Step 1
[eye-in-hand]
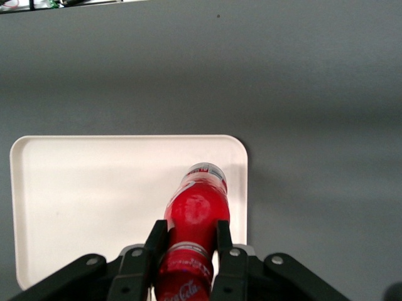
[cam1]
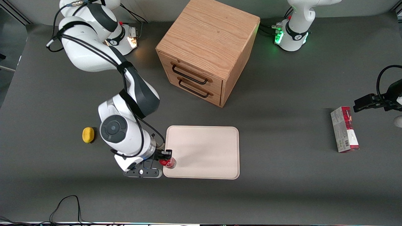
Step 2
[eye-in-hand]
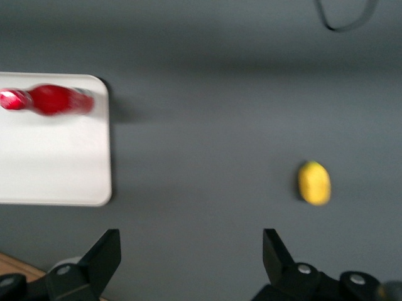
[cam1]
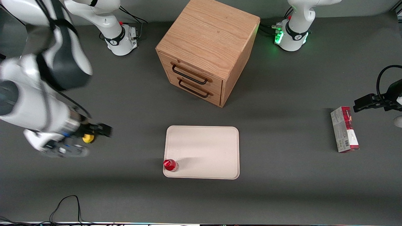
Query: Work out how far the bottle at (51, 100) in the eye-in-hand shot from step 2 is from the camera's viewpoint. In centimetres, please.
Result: The bottle at (51, 100) in the eye-in-hand shot from step 2 sits about 34.9cm away.
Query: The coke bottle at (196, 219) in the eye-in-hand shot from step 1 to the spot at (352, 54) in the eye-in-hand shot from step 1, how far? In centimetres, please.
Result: roughly 33.3cm
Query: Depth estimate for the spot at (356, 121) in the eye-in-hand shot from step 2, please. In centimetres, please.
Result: Roughly 50.6cm from the viewpoint.
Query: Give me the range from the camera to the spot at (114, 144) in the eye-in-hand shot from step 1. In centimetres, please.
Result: About 37.4cm from the camera.
